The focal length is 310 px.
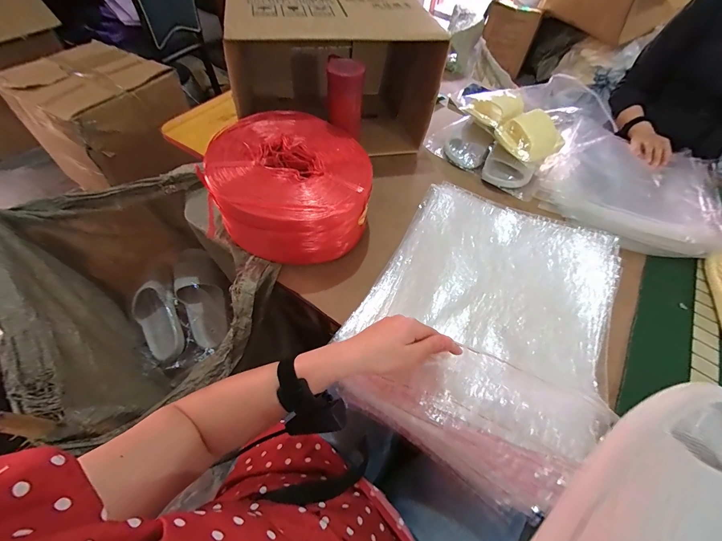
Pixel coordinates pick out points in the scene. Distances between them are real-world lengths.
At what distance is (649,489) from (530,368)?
0.836 feet

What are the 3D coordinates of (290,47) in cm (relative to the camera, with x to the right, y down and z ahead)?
(-16.7, -52.4, 73.4)

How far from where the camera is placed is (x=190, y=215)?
63.0 centimetres

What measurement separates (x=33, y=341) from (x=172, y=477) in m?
0.416

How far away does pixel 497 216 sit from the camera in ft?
1.871

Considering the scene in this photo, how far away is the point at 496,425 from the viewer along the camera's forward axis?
38.0 centimetres

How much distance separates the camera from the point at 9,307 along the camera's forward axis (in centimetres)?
49.1

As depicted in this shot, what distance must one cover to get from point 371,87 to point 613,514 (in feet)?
3.341

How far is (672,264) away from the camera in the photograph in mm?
641

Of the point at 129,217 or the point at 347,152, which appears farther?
the point at 129,217

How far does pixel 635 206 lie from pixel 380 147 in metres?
0.594

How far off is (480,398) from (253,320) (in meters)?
0.375

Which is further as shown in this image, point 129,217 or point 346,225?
point 129,217

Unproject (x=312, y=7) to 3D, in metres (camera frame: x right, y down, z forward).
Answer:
(-0.095, -0.517, 0.614)

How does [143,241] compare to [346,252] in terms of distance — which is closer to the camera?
[346,252]

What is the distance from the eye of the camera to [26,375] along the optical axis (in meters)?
0.475

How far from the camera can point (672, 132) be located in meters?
1.015

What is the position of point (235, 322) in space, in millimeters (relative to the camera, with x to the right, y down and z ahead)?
(-211, 88, 527)

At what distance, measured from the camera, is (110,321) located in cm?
71.8

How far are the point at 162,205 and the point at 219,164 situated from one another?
0.396 m

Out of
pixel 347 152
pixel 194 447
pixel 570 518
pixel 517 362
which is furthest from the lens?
pixel 347 152

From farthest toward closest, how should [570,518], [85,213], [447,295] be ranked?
1. [85,213]
2. [447,295]
3. [570,518]

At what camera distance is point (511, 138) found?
680mm
